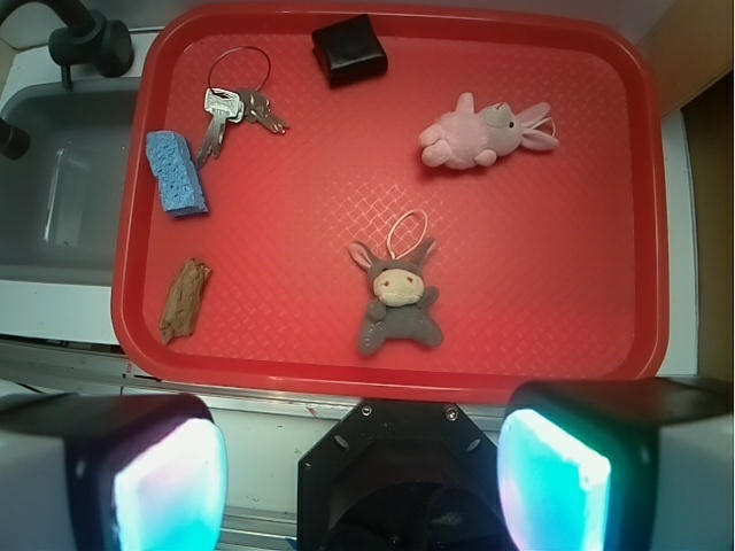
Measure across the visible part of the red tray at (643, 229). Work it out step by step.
True size: about 40.5 cm
Edges: (126, 187), (663, 217)
Size in the image = sqrt((663 - 126)^2 + (217 - 187)^2) = 538 px
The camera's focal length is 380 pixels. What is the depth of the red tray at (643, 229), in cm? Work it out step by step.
Depth = focal length * true size / size in the image = 380 * 40.5 / 538 = 28.6 cm
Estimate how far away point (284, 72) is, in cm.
29.7
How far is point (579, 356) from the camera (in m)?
0.270
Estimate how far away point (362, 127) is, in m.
0.290
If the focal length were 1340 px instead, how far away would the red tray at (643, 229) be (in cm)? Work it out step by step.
Depth = focal length * true size / size in the image = 1340 * 40.5 / 538 = 100.9 cm
